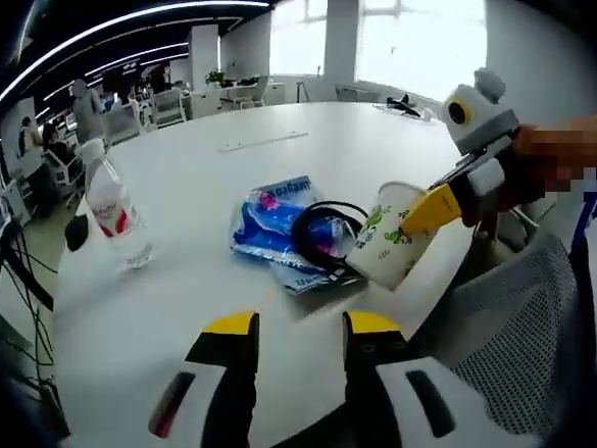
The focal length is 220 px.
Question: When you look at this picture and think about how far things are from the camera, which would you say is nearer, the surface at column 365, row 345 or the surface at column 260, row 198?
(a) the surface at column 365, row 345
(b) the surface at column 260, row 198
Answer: (a) the surface at column 365, row 345

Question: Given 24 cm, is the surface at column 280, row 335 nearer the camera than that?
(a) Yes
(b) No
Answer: (a) Yes

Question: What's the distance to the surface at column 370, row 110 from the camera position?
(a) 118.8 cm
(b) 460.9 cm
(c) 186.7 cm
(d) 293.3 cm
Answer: (a) 118.8 cm

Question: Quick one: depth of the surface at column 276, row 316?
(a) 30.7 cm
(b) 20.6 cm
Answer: (b) 20.6 cm

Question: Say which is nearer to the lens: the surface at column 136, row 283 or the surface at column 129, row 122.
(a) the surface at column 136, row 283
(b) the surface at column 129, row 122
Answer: (a) the surface at column 136, row 283

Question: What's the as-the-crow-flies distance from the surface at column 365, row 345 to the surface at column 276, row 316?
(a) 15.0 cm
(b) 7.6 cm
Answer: (a) 15.0 cm

